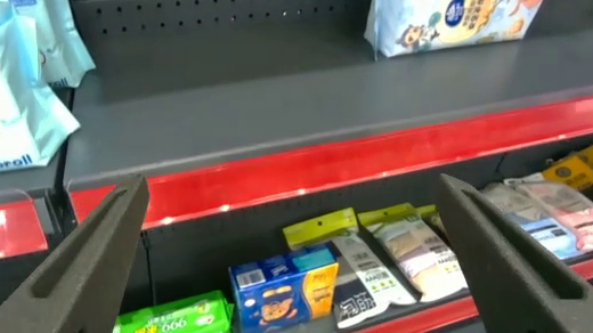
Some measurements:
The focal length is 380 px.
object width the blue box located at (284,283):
15.9cm
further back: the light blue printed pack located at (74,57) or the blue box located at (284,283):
the blue box
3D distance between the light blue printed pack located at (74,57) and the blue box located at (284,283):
39.2cm
